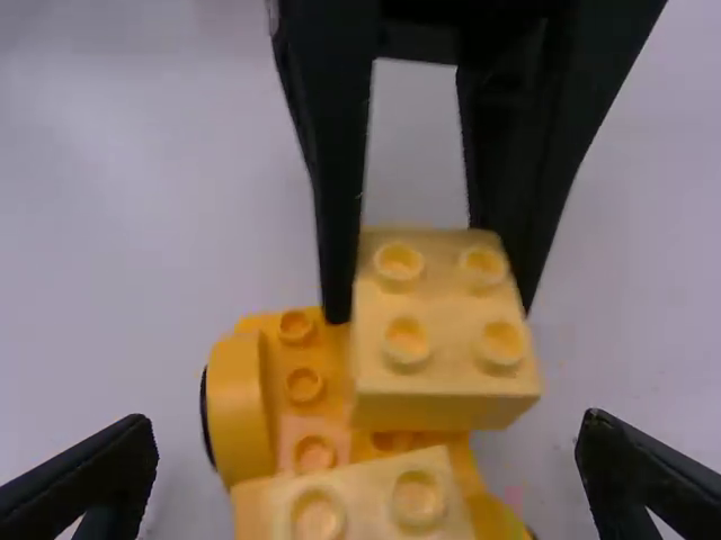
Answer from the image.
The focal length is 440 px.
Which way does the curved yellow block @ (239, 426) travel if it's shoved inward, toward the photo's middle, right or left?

Right

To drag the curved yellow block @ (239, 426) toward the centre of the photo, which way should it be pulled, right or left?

Right

